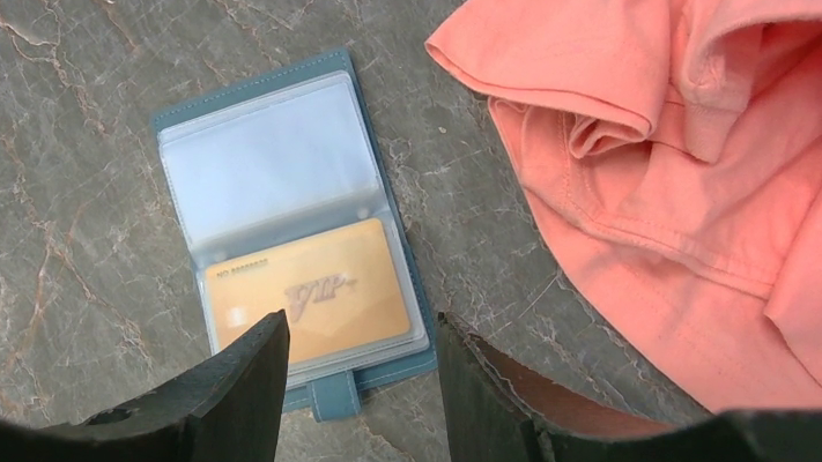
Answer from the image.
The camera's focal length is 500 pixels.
Q: To reach the wallet from the image centre, should the gripper move towards or away from the image's right edge?
A: away from
Q: To move the wallet farther from the frame's centre, would a left or right pan of the camera help?
A: right
